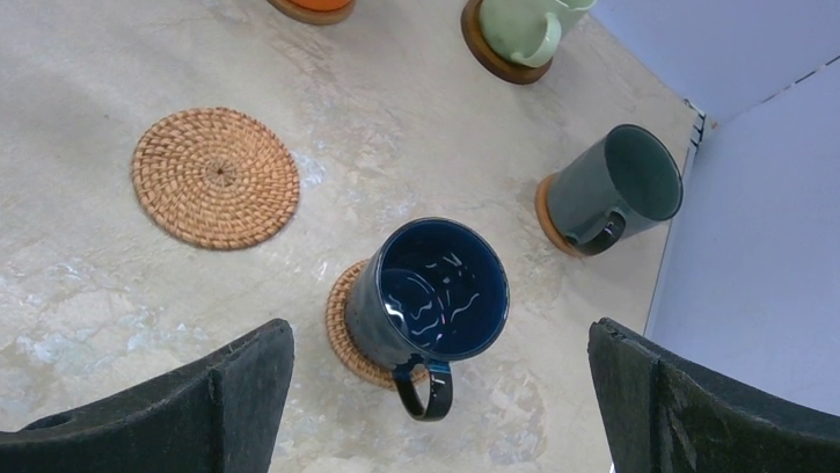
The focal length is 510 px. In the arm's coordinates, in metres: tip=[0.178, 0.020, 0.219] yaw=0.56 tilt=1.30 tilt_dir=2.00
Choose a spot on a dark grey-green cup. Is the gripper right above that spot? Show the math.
Dark grey-green cup: at (615, 193)
Spot straight below the gripper: (307, 407)
Error right in the picture ≈ 0.208 m
Error up in the picture ≈ 0.166 m
Picture right, in the arm's axes = (cos(yaw), sin(yaw)) = (cos(0.56), sin(0.56)) = (0.847, 0.531)
Picture up, in the arm's axes = (-sin(yaw), cos(yaw)) = (-0.531, 0.847)
Move = error right * picture right + error up * picture up = 0.208 * (0.847, 0.531) + 0.166 * (-0.531, 0.847) = (0.088, 0.251) m
Goal = tip + move = (0.178, 0.020) + (0.088, 0.251) = (0.266, 0.271) m
Length of the move = sqrt(0.088^2 + 0.251^2) = 0.266 m
Lined up (within 0.02 m)? 0.266 >= 0.02, so no
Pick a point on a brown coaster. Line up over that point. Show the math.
Brown coaster: at (217, 181)
Spot straight below the gripper: (307, 407)
Error right in the picture ≈ -0.078 m
Error up in the picture ≈ 0.147 m
Picture right, in the arm's axes = (cos(yaw), sin(yaw)) = (cos(0.56), sin(0.56)) = (0.847, 0.531)
Picture up, in the arm's axes = (-sin(yaw), cos(yaw)) = (-0.531, 0.847)
Move = error right * picture right + error up * picture up = -0.078 * (0.847, 0.531) + 0.147 * (-0.531, 0.847) = (-0.144, 0.083) m
Goal = tip + move = (0.178, 0.020) + (-0.144, 0.083) = (0.034, 0.103) m
Length of the move = sqrt((-0.144)^2 + 0.083^2) = 0.166 m
Lined up to begin with (within 0.02 m)? 0.166 >= 0.02, so no
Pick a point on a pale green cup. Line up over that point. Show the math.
Pale green cup: at (527, 19)
Spot straight below the gripper: (307, 407)
Error right in the picture ≈ 0.152 m
Error up in the picture ≈ 0.345 m
Picture right, in the arm's axes = (cos(yaw), sin(yaw)) = (cos(0.56), sin(0.56)) = (0.847, 0.531)
Picture up, in the arm's axes = (-sin(yaw), cos(yaw)) = (-0.531, 0.847)
Move = error right * picture right + error up * picture up = 0.152 * (0.847, 0.531) + 0.345 * (-0.531, 0.847) = (-0.054, 0.373) m
Goal = tip + move = (0.178, 0.020) + (-0.054, 0.373) = (0.124, 0.393) m
Length of the move = sqrt((-0.054)^2 + 0.373^2) = 0.377 m
Lined up to begin with (within 0.02 m)? 0.377 >= 0.02, so no
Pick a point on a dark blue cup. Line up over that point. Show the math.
Dark blue cup: at (428, 298)
Spot straight below the gripper: (307, 407)
Error right in the picture ≈ 0.079 m
Error up in the picture ≈ 0.083 m
Picture right, in the arm's axes = (cos(yaw), sin(yaw)) = (cos(0.56), sin(0.56)) = (0.847, 0.531)
Picture up, in the arm's axes = (-sin(yaw), cos(yaw)) = (-0.531, 0.847)
Move = error right * picture right + error up * picture up = 0.079 * (0.847, 0.531) + 0.083 * (-0.531, 0.847) = (0.023, 0.112) m
Goal = tip + move = (0.178, 0.020) + (0.023, 0.112) = (0.201, 0.132) m
Length of the move = sqrt(0.023^2 + 0.112^2) = 0.114 m
Lined up to begin with (within 0.02 m)? 0.114 >= 0.02, so no
